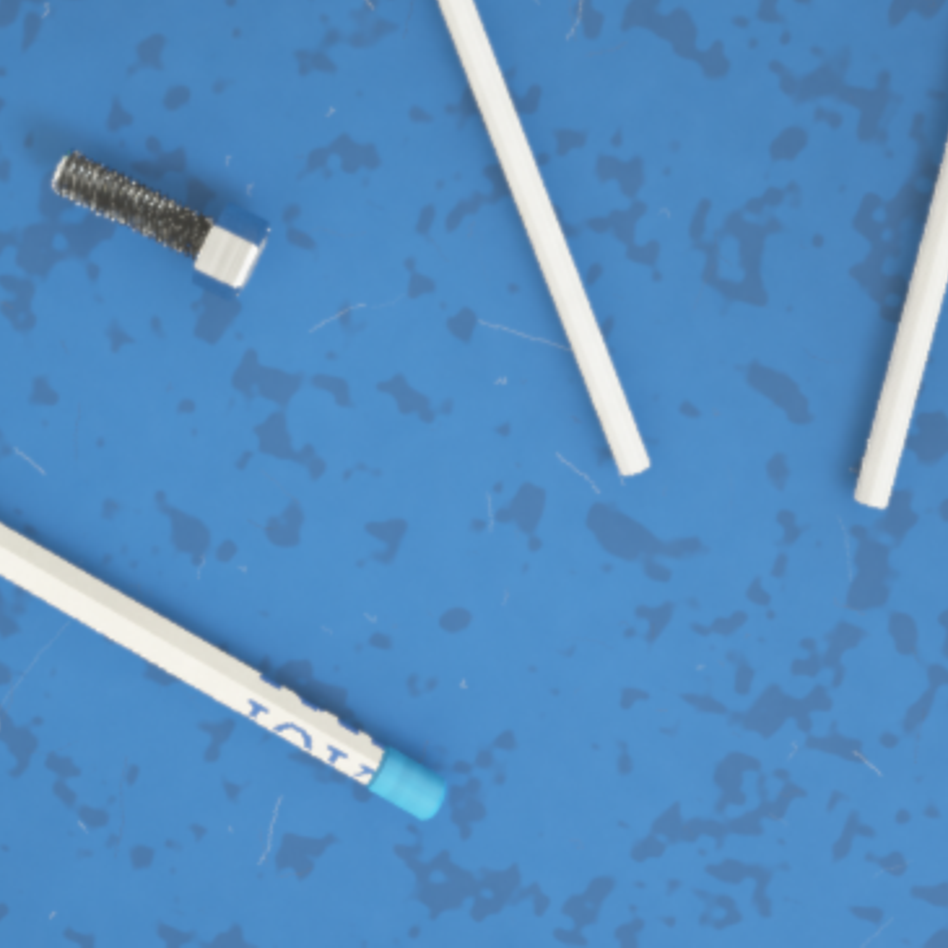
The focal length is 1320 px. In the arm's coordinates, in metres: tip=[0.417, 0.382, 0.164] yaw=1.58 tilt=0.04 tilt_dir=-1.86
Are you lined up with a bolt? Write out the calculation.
Bolt: at (170, 222)
Where the gripper would land: (400, 424)
Gap right in the picture ≈ -0.037 m
Gap up in the picture ≈ 0.034 m
Picture right, in the arm's axes = (cos(yaw), sin(yaw)) = (cos(1.58), sin(1.58)) = (-0.009, 1.000)
Picture up, in the arm's axes = (-sin(yaw), cos(yaw)) = (-1.000, -0.009)
Move = gap right · picture right + gap up · picture up = -0.037 · (-0.009, 1.000) + 0.034 · (-1.000, -0.009) = (-0.034, -0.037) m
New position = tip + move = (0.417, 0.382) + (-0.034, -0.037) = (0.383, 0.345) m
Length of the move = √((-0.034)² + (-0.037)²) = 0.050 m
Lined up (within 0.02 m)? 0.050 ≥ 0.02, so no
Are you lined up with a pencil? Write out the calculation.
Pencil: at (133, 627)
Where the gripper would land: (400, 424)
Gap right in the picture ≈ -0.043 m
Gap up in the picture ≈ -0.034 m
Picture right, in the arm's axes = (cos(yaw), sin(yaw)) = (cos(1.58), sin(1.58)) = (-0.009, 1.000)
Picture up, in the arm's axes = (-sin(yaw), cos(yaw)) = (-1.000, -0.009)
Move = gap right · picture right + gap up · picture up = -0.043 · (-0.009, 1.000) + (-0.034) · (-1.000, -0.009) = (0.034, -0.043) m
New position = tip + move = (0.417, 0.382) + (0.034, -0.043) = (0.451, 0.339) m
Length of the move = √(0.034² + (-0.043)²) = 0.055 m
Lined up (within 0.02 m)? 0.055 ≥ 0.02, so no
